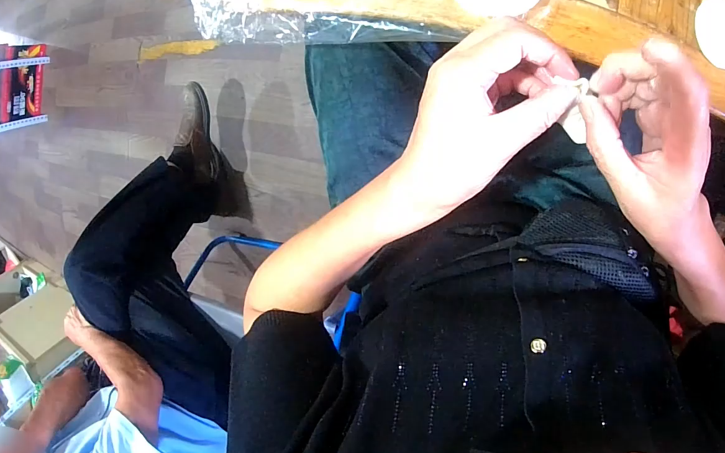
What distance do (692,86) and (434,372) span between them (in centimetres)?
22.6

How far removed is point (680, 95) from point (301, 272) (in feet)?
0.926

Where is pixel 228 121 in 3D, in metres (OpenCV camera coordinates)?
(-0.415, -0.319, 1.088)

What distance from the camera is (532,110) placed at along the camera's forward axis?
0.604 feet

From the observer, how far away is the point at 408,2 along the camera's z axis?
0.929 ft

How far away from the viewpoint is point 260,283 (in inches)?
13.46

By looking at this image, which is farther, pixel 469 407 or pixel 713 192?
pixel 713 192

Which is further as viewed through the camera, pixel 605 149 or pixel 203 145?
pixel 203 145

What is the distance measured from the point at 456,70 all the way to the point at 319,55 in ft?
0.807

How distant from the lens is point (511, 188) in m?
0.398

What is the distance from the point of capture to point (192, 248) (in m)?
1.232

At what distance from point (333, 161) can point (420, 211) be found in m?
0.220

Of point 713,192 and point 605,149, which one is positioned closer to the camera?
point 605,149

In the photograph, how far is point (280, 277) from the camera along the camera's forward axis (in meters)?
0.321

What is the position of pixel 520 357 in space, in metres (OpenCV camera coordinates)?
(0.105, 0.089, 0.232)

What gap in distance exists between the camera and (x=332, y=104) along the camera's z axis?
396 mm

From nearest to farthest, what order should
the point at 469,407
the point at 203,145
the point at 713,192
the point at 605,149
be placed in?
the point at 605,149 → the point at 469,407 → the point at 713,192 → the point at 203,145

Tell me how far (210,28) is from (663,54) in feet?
1.301

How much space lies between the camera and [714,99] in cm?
21.5

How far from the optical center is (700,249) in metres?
0.190

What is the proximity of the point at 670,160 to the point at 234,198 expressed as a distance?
1097 mm

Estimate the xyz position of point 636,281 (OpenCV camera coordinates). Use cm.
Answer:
(24.9, 4.9, 28.2)

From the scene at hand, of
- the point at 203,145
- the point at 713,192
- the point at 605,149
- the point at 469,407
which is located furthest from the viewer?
the point at 203,145
